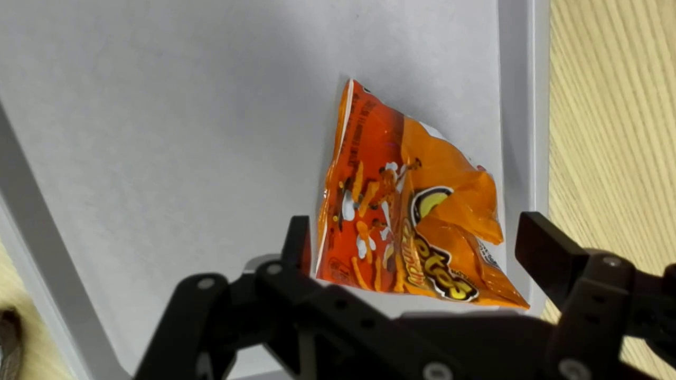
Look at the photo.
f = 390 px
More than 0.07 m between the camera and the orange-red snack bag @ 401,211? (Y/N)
Y.
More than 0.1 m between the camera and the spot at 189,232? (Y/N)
Y.
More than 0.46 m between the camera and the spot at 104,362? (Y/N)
N.
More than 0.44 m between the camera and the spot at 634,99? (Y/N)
N.
